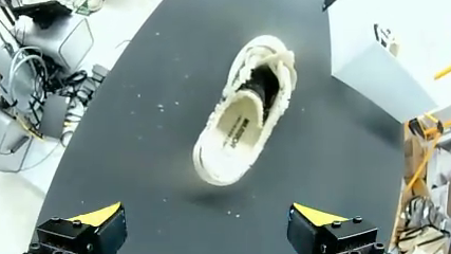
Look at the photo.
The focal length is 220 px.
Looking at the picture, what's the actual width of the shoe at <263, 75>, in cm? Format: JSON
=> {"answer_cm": 7.3}
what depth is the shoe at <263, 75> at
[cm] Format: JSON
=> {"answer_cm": 29.9}
